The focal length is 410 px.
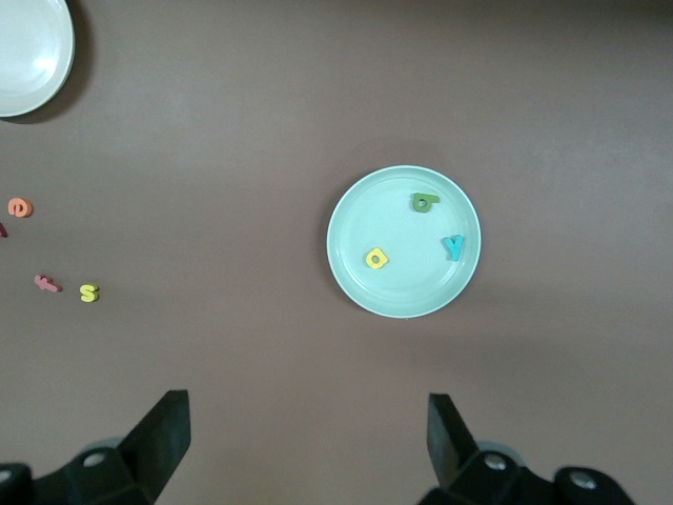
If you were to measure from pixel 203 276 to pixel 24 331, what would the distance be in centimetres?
27.8

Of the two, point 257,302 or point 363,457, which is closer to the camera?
point 257,302

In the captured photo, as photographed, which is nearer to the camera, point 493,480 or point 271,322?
point 493,480

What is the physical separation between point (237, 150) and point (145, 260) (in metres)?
0.20

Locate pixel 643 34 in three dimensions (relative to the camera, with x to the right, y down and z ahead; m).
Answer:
(0.377, -0.273, 0.501)

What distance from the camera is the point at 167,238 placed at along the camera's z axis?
1.814 ft

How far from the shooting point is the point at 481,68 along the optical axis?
510 millimetres

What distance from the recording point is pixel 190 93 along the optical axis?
1.707 ft

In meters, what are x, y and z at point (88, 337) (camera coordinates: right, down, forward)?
(-0.359, 0.119, 0.579)

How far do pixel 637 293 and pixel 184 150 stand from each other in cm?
64.4

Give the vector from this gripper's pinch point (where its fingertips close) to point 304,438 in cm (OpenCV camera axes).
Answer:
(-4.1, 21.3, 43.6)

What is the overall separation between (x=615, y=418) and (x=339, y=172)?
1.749 ft

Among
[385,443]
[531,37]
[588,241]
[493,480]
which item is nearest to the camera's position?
[493,480]

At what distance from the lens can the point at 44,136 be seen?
53.2 cm

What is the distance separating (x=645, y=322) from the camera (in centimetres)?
56.2

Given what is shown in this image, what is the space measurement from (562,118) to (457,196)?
0.17 meters

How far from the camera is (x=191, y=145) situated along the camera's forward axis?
531 mm

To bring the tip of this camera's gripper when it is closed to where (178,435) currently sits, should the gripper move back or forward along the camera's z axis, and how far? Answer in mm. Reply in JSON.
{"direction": "back", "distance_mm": 24}

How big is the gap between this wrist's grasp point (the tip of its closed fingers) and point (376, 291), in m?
0.39

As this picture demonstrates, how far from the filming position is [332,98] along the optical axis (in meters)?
0.52

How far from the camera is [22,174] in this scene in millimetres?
541

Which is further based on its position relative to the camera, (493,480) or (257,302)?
(257,302)

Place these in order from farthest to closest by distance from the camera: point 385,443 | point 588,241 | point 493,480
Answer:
point 385,443, point 588,241, point 493,480

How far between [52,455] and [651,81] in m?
0.99

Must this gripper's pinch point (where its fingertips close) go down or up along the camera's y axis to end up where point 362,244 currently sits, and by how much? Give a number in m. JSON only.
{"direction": "up", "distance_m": 0.073}

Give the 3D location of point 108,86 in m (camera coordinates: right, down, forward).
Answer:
(-0.298, -0.216, 0.521)

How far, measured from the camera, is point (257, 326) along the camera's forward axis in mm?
572
